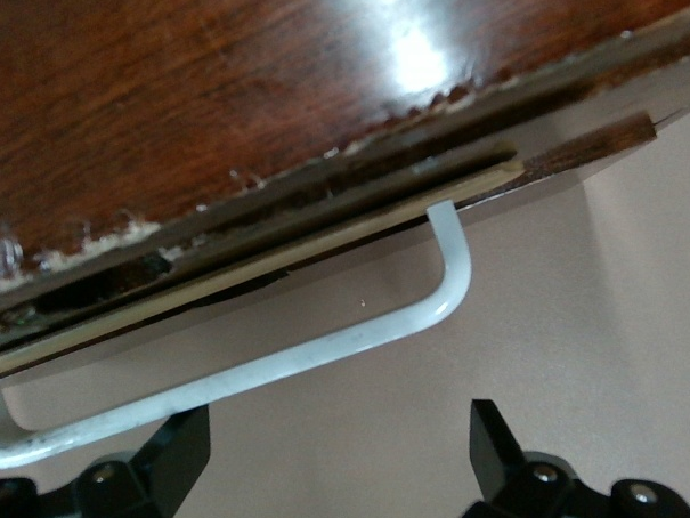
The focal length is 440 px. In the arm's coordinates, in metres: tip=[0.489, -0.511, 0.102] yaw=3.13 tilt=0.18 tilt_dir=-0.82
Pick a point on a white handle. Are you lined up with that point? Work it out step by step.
White handle: at (24, 447)
Going straight down, the gripper lands at: (376, 363)
Gap right in the picture ≈ -0.087 m
Gap up in the picture ≈ 0.006 m (as if seen from straight overhead; perspective puts the point's pixel below the landing spot)
Picture right, in the arm's axes = (cos(yaw), sin(yaw)) = (cos(3.13), sin(3.13)) = (-1.000, 0.012)
Picture up, in the arm's axes = (-sin(yaw), cos(yaw)) = (-0.012, -1.000)
Move = gap right × picture right + gap up × picture up = -0.087 × (-1.000, 0.012) + 0.006 × (-0.012, -1.000) = (0.087, -0.007) m
Goal = tip + move = (0.489, -0.511) + (0.087, -0.007) = (0.576, -0.518) m
Distance to move = √(0.087² + (-0.007)²) = 0.087 m
Lined up (within 0.02 m)? 0.087 ≥ 0.02, so no
